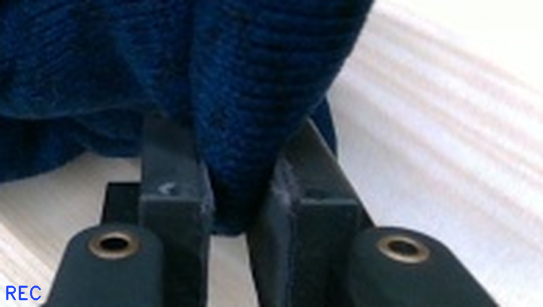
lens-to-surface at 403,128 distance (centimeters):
19
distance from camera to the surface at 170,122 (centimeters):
9
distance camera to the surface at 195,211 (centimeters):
7
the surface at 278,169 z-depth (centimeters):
8
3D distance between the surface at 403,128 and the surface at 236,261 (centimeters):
7
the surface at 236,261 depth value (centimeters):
17
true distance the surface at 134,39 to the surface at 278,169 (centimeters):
3
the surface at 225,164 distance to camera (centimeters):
8
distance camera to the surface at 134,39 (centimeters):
8
